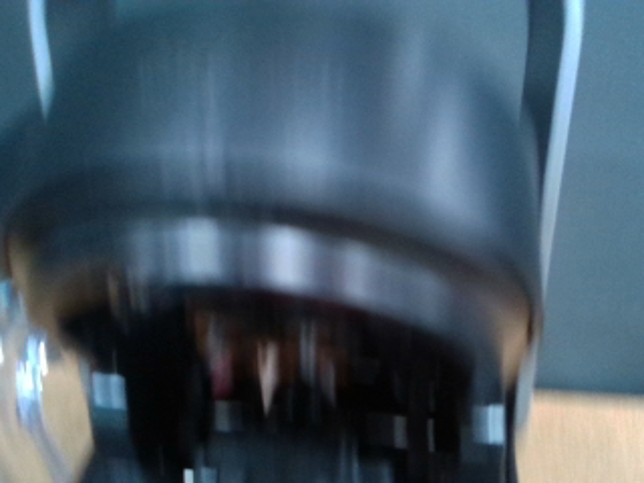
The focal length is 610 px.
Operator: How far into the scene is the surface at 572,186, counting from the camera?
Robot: 46.1 cm
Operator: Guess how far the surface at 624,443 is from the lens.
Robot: 49.5 cm
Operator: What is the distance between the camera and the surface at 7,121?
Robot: 46.9 cm
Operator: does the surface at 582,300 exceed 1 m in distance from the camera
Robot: nope
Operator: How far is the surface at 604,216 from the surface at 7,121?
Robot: 45.6 cm
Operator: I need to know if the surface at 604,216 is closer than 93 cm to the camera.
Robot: yep
